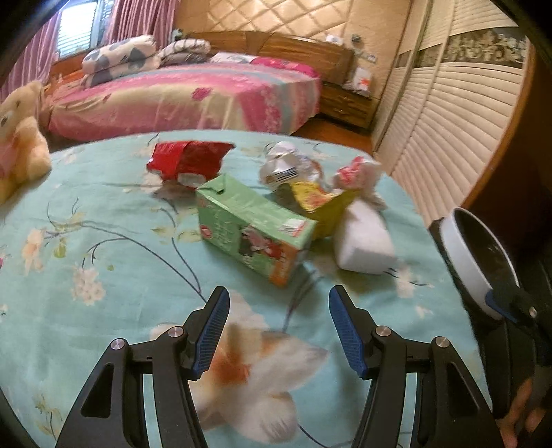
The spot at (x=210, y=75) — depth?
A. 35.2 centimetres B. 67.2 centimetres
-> B
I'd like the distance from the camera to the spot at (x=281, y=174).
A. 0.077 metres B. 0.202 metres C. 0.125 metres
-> B
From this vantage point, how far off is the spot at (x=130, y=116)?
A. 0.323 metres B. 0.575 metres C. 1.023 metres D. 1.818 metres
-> B
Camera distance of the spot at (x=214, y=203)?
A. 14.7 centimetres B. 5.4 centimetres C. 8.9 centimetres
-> A
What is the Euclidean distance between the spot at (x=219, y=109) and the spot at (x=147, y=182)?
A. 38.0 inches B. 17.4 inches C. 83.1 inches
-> B
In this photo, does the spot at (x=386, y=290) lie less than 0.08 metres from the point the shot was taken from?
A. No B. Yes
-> A
